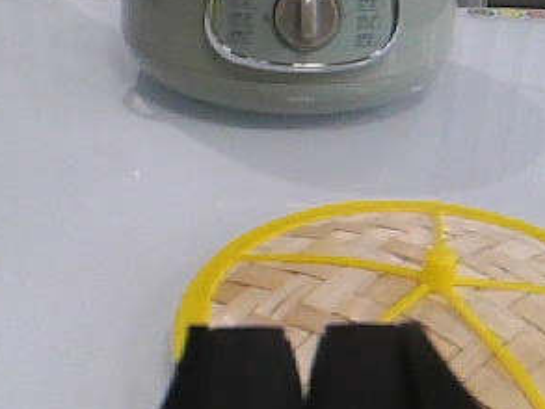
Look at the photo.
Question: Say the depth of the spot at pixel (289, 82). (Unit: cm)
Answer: I'd say 58.0 cm.

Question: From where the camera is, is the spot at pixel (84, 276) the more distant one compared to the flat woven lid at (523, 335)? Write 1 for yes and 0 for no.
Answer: 1

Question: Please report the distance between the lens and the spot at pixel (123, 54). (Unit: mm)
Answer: The depth is 724 mm.

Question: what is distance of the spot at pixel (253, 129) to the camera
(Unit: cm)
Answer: Roughly 61.4 cm.

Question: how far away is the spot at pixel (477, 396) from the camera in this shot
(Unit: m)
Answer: 0.345 m or so.

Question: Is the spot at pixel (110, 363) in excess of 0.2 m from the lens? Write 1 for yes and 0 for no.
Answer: 1

